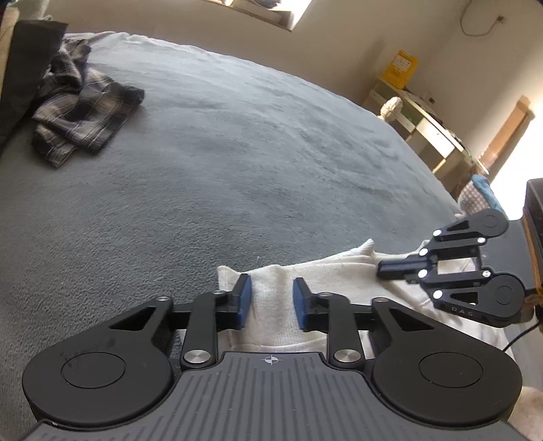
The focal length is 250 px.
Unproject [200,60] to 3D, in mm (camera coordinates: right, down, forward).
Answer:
(-157, -356, 460)

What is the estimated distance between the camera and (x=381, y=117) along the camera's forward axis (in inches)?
41.26

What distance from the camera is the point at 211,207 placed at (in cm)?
20.5

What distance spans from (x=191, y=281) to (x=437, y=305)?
0.207m

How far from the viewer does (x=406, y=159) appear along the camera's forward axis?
0.674 metres

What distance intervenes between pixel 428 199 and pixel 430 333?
22.66 inches

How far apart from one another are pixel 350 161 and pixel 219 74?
0.307 meters

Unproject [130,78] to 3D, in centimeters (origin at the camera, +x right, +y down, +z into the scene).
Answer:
(-20.9, -21.1, 28.8)

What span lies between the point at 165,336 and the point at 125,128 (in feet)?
0.751

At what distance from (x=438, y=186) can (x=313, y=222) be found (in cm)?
70.8

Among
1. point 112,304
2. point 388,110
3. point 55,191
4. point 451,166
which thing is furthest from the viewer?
point 451,166

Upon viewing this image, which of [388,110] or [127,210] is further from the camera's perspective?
[388,110]

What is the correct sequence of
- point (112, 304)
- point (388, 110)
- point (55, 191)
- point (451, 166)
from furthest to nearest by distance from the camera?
point (451, 166) > point (388, 110) > point (55, 191) > point (112, 304)

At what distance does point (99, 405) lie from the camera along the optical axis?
36 millimetres

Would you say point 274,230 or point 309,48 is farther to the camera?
point 309,48

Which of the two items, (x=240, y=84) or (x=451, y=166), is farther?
(x=451, y=166)

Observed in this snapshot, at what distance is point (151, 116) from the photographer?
251 millimetres

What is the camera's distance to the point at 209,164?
0.785ft

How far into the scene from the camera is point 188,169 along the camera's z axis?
221mm

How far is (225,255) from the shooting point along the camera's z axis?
181 mm

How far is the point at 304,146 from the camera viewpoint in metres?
0.368

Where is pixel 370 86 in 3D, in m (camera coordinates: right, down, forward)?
(0.698, -0.977, 1.543)

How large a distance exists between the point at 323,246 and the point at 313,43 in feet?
4.814
